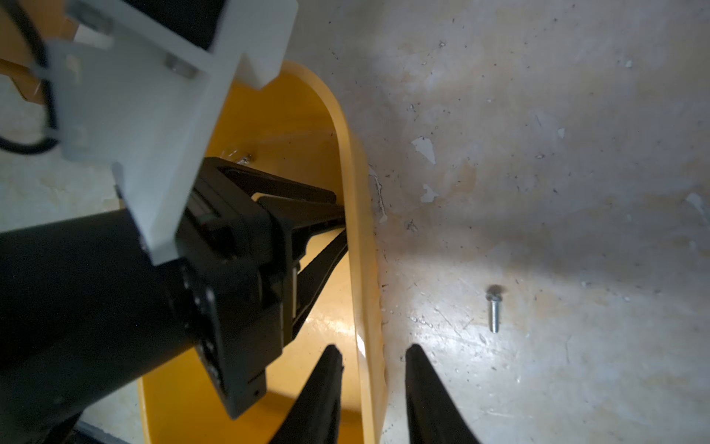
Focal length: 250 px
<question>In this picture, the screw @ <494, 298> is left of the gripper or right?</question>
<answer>Right.</answer>
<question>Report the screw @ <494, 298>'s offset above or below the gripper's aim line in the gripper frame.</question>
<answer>Down by 2.0 cm.</answer>
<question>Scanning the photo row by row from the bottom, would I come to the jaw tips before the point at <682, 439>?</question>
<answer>No.</answer>
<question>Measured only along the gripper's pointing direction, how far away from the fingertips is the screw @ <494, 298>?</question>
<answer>5.4 cm.</answer>
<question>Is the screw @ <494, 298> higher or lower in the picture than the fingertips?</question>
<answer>Higher.</answer>
